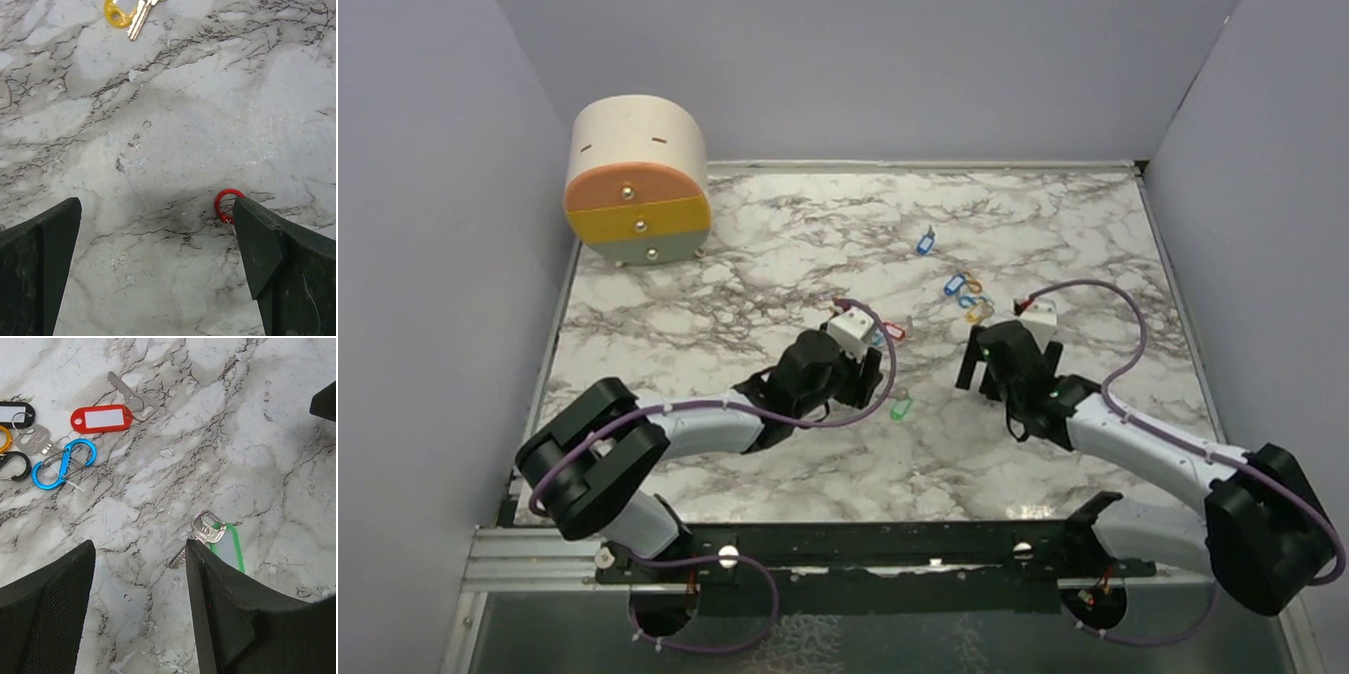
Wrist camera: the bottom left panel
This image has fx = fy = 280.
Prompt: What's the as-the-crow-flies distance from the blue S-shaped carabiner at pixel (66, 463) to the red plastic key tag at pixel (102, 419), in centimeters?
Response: 4.8

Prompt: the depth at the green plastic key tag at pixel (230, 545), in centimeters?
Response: 21.8

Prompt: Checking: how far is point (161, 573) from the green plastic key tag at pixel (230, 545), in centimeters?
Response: 5.7

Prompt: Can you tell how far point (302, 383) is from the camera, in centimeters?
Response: 27.1

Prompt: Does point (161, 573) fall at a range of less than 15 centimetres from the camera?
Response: no

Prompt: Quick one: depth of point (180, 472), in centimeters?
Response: 22.7

